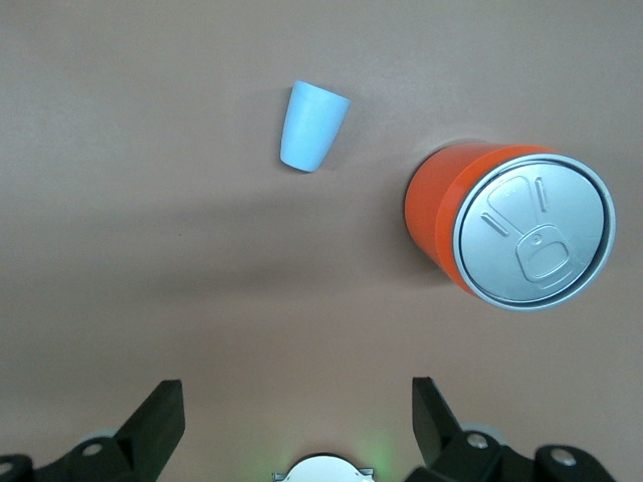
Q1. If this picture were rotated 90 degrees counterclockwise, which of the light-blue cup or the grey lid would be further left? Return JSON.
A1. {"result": "the light-blue cup"}

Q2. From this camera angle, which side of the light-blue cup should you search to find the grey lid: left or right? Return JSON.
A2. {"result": "right"}

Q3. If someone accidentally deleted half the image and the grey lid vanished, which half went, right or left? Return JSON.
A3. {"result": "right"}

